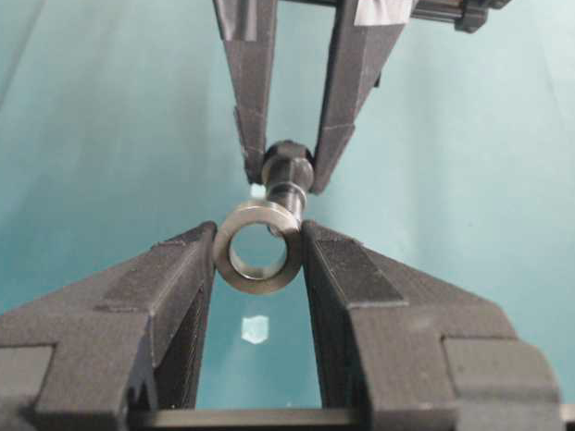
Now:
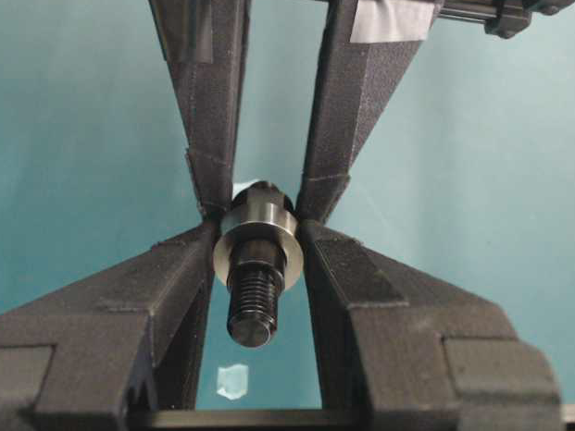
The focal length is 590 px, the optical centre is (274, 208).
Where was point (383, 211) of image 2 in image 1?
[379, 201]
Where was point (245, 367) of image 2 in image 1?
[266, 318]
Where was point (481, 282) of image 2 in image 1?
[462, 258]
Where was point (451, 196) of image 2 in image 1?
[436, 191]
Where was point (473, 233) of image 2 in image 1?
[455, 220]
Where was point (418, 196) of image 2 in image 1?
[408, 191]
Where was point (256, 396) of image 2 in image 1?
[275, 341]
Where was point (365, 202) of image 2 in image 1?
[363, 194]
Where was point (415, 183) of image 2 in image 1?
[405, 181]
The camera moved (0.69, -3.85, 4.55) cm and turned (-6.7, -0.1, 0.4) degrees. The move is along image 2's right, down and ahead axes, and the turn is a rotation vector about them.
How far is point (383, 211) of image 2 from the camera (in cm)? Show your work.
Match in image 1: (379, 201)
Lens distortion: small
Corrected for the turn = (379, 201) rotated by (6.7, 0.1, -0.4) degrees = (381, 131)
Disparity in y = 131 - 211 = -80 px
Pixels from centre = 131 - 208 = -77 px
Depth = (focal length × move down - pixels from centre × move ahead) / disparity = (590 × (-3.85) - (-77) × 4.55) / (-80) = (-2271.5 - (-350.35)) / (-80) = -1921.15 / (-80) = 24.0 cm
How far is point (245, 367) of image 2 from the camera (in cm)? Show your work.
Match in image 1: (266, 318)
Lens distortion: small
Corrected for the turn = (266, 318) rotated by (6.7, 0.1, -0.4) degrees = (268, 248)
Disparity in y = 248 - 367 = -119 px
Pixels from centre = 248 - 208 = 40 px
Depth = (focal length × move down - pixels from centre × move ahead) / disparity = (590 × (-3.85) - 40 × 4.55) / (-119) = (-2271.5 - 182) / (-119) = -2453.5 / (-119) = 20.6 cm
